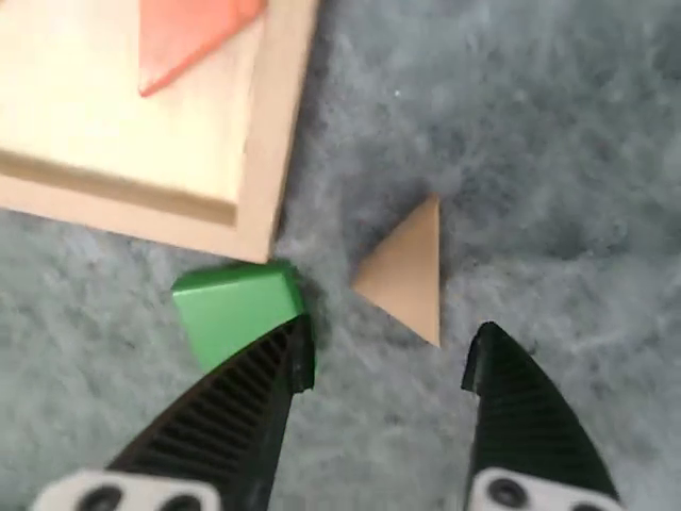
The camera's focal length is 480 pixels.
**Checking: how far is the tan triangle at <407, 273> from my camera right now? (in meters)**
Approximately 0.13 meters

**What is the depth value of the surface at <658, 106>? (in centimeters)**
Approximately 11 centimeters

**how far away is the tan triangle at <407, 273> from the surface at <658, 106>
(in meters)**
Approximately 0.07 meters

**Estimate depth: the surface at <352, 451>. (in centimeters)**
Approximately 18 centimeters

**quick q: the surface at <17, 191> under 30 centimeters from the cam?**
Yes

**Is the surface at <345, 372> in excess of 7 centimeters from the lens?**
Yes

